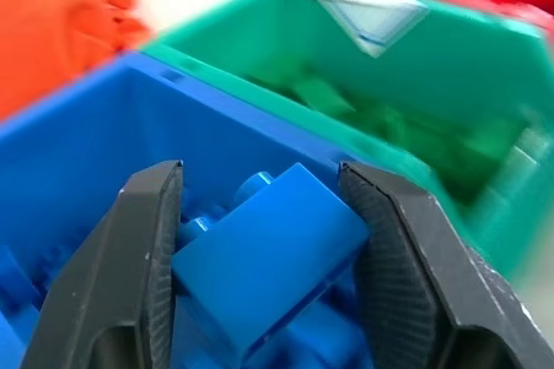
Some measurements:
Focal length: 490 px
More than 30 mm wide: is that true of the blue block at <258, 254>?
no
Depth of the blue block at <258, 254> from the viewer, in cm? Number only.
7.9
